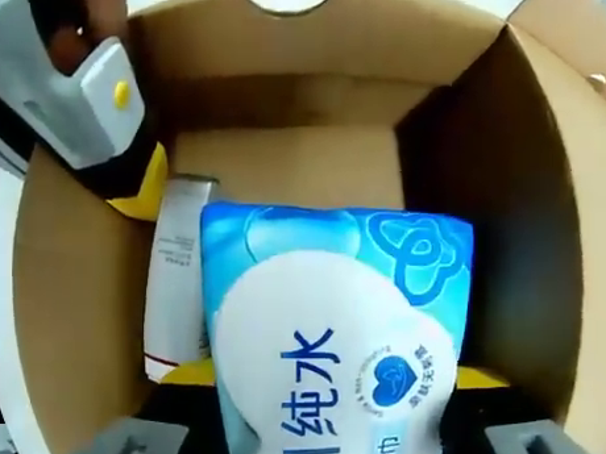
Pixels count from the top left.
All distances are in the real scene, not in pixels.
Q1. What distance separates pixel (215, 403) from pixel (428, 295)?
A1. 0.074m

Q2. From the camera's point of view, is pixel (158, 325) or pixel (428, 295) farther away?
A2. pixel (158, 325)

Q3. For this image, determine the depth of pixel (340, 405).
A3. 0.066m

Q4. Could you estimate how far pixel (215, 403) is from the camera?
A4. 0.071m

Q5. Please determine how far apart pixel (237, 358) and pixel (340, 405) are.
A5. 0.032m

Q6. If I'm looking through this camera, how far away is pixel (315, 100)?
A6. 0.120m

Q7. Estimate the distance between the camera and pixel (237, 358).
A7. 0.069m

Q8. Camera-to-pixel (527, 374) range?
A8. 0.057m

